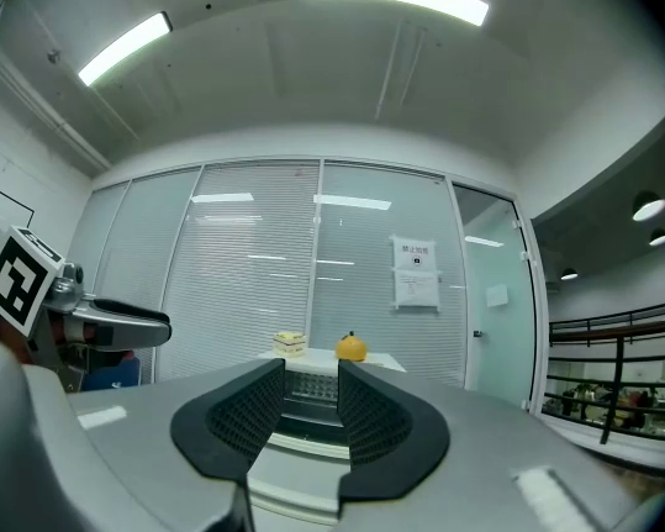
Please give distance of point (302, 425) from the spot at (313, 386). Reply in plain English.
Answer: Roughly 0.186 m.
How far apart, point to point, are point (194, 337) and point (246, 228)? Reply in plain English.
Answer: ~0.819 m
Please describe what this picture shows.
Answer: The picture shows a wide-angle view from a gripper with black jaws, facing a white surface that holds a yellow box-like item and a rounded orange object, with glass partitions and a glass door behind it.
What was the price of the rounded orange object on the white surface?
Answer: The photo cannot tell its price.
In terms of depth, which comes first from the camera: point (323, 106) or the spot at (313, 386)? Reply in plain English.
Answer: Pretty sure it's the spot at (313, 386).
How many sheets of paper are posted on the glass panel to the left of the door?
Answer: There are two sheets of paper posted on that panel.
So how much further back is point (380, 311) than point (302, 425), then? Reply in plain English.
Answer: 0.656 m, approximately.
